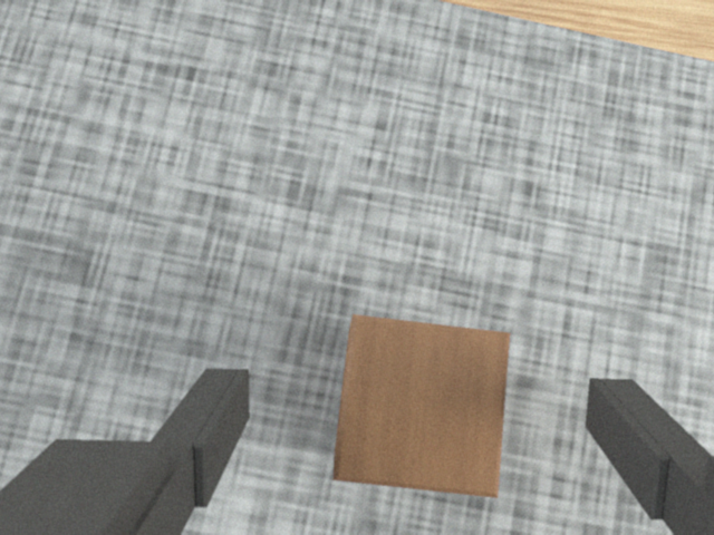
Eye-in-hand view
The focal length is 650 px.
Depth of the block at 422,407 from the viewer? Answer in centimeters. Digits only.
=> 14.9
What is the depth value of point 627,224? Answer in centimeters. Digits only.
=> 21.2
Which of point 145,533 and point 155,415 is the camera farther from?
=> point 155,415
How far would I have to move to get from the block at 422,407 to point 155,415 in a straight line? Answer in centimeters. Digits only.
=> 9.0
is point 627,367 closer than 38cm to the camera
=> yes
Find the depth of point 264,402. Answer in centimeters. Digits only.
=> 19.8
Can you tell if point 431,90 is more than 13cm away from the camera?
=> yes
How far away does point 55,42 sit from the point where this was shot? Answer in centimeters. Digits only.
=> 21.7
